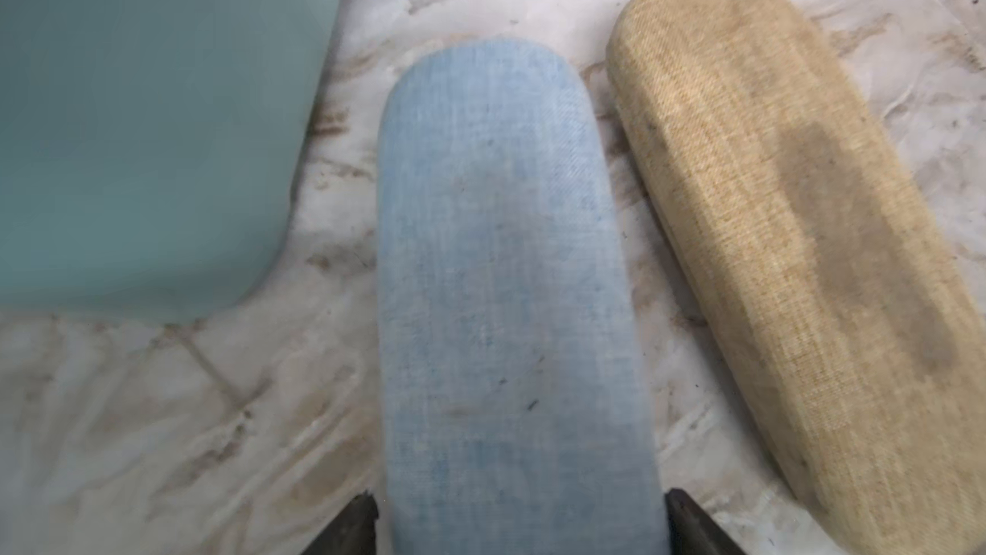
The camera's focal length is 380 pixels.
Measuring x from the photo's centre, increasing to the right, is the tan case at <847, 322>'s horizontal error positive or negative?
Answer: positive
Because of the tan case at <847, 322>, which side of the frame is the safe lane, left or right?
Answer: left
